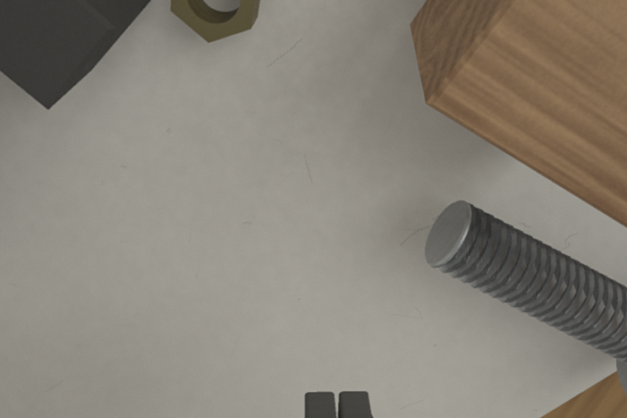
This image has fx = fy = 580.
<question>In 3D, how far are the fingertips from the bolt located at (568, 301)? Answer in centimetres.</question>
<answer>It measures 6.9 cm.</answer>
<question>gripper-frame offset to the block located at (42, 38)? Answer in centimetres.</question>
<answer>It needs 6.2 cm to the left, 7.4 cm up and 3.7 cm forward.</answer>
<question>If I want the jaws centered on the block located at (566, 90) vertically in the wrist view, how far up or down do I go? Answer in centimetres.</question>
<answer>You need 7.2 cm up.</answer>
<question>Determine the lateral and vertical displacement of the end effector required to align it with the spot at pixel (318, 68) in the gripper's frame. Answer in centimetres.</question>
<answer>Slide 0.2 cm to the left and 6.1 cm up.</answer>
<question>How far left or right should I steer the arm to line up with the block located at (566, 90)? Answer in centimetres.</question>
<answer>Probably 3.7 cm to the right.</answer>
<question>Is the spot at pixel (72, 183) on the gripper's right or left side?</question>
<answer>Left, judging by the image.</answer>
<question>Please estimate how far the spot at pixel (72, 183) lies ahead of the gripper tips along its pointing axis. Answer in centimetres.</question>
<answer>7.0 cm from the fingertips.</answer>
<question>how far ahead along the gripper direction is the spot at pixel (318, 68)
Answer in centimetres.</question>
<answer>Roughly 5.8 cm ahead of the tips.</answer>
